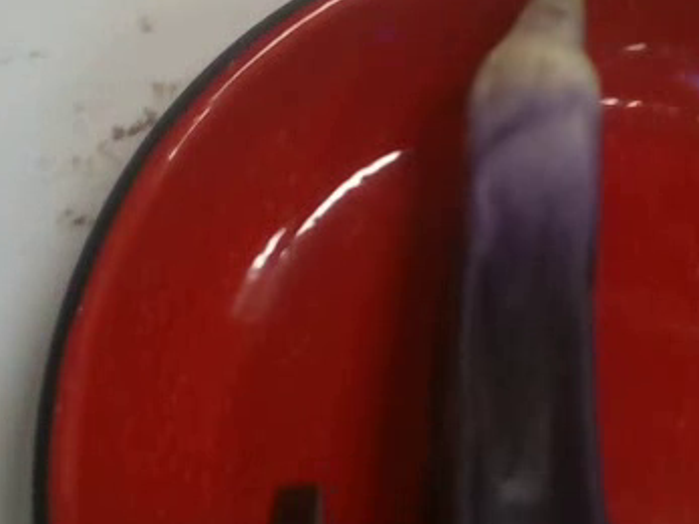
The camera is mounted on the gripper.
(1) Tell me the distance from the viewpoint to the spot at pixel x=554, y=7.
Solution: Roughly 26.6 cm
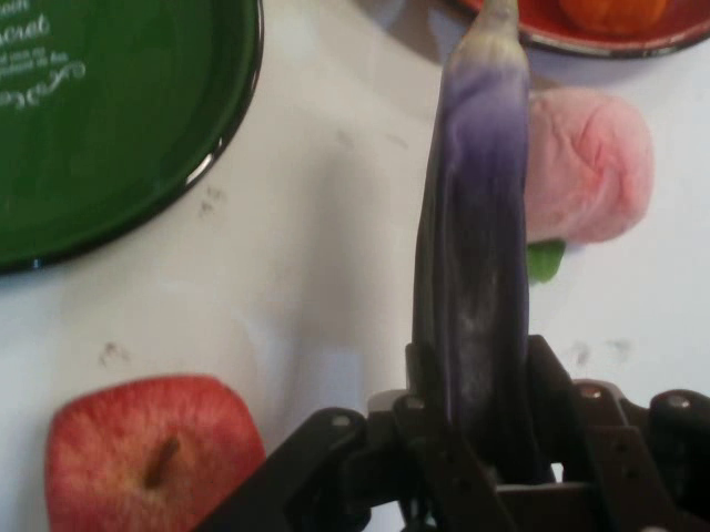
(2) Tell me the distance from the viewpoint to the spot at pixel x=519, y=436.
Solution: Roughly 16.3 cm
